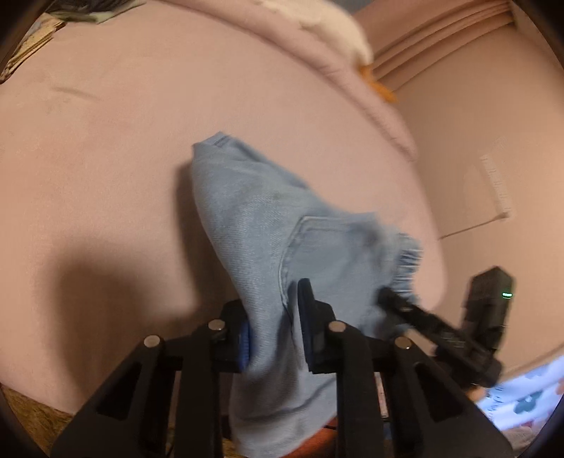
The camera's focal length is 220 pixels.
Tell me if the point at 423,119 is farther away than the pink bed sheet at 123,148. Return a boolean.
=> true
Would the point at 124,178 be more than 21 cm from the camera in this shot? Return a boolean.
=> false
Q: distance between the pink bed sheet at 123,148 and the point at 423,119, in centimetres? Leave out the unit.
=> 164.7
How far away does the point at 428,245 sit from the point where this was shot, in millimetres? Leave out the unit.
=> 586
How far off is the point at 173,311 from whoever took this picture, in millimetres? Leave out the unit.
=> 122
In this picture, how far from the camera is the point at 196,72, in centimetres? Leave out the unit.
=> 21.1
